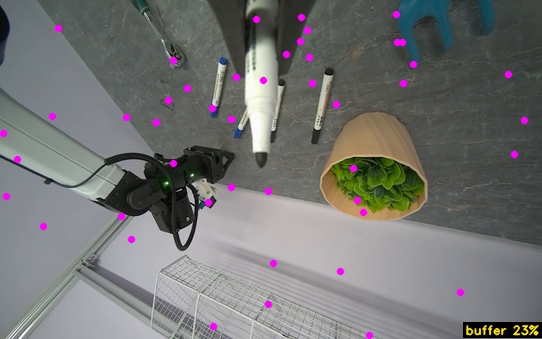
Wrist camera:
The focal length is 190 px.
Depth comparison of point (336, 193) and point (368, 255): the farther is point (368, 255).
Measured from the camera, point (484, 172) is 32 centimetres away.
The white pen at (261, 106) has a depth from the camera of 7 centimetres.
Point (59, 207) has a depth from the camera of 56 centimetres.
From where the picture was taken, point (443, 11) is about 20 centimetres away.
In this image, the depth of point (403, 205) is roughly 27 centimetres.
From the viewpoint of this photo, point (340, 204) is 33 centimetres away.
